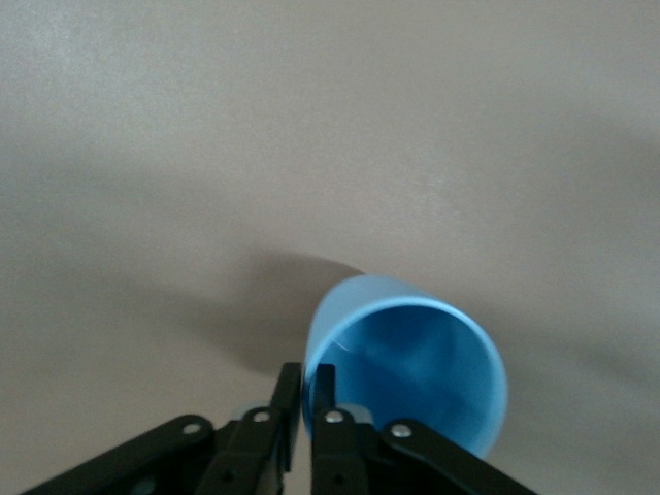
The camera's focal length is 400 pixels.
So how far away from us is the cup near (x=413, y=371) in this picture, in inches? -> Roughly 8.6 in from the viewpoint.
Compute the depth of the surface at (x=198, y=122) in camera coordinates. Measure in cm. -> Looks like 23.6 cm.
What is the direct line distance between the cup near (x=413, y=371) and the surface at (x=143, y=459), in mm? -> 150 mm
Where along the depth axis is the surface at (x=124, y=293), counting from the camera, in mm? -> 246 mm.
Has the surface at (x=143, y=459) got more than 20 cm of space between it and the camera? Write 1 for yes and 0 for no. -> 0
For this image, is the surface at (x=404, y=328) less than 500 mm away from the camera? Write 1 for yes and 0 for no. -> 1
